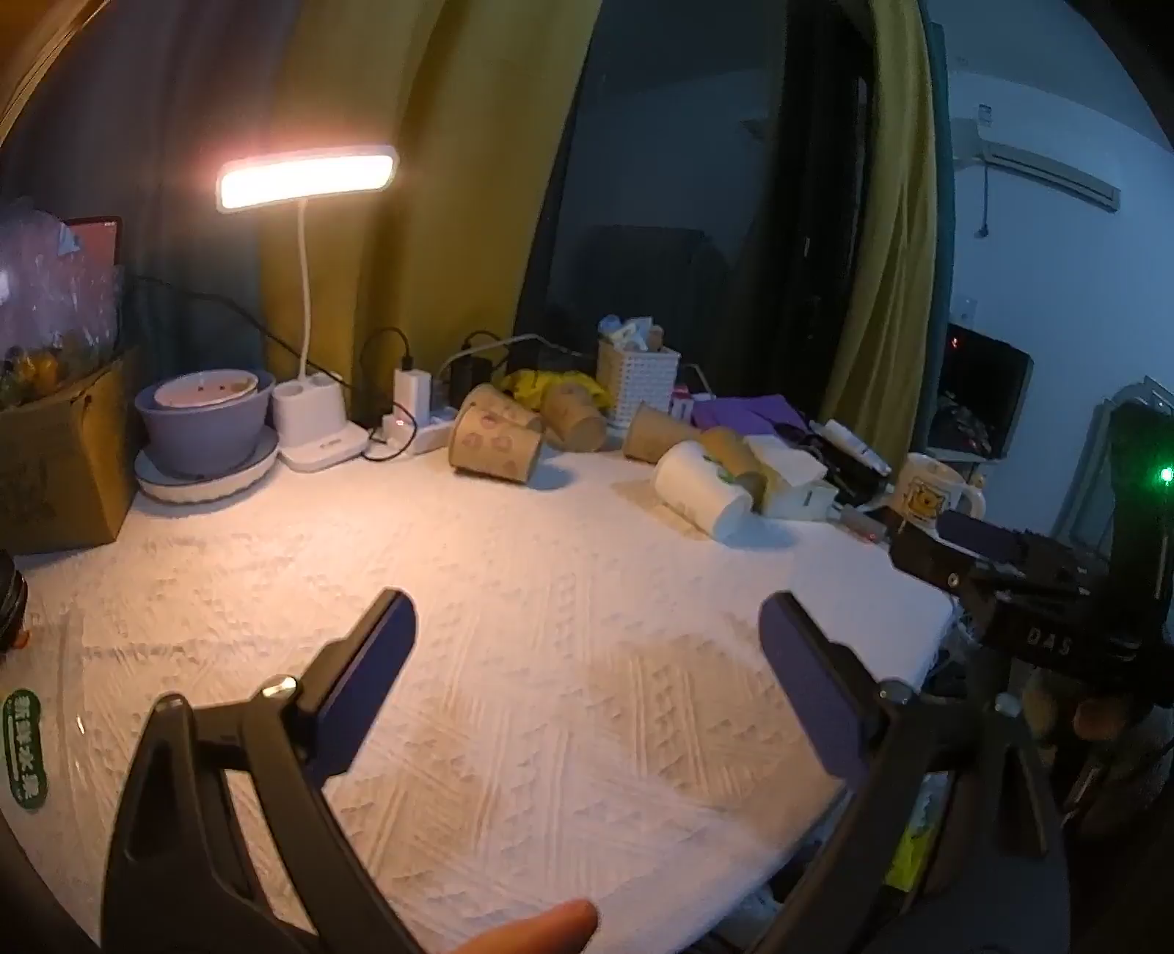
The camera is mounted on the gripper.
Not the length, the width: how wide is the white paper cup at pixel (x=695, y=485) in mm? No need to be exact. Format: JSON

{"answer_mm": 60}

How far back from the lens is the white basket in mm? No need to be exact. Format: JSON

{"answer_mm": 636}

